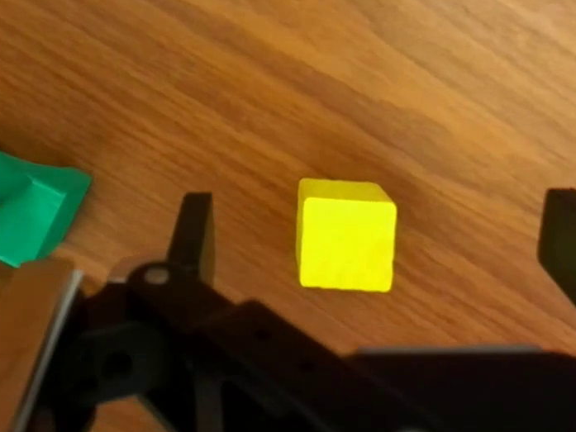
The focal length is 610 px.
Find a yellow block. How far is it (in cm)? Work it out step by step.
Position in the image: (346, 211)
Edges: (298, 232), (394, 238)
Size in the image = √((394 - 298)² + (238 - 232)²) = 96 px
Actual size ≈ 3.1 cm
Depth = focal length · actual size / size in the image = 610 · 3.1 / 96 = 19.7 cm
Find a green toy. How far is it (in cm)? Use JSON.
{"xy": [37, 192], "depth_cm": 19.3}
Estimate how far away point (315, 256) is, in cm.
19.3
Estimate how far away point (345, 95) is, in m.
0.21
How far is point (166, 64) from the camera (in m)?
0.21
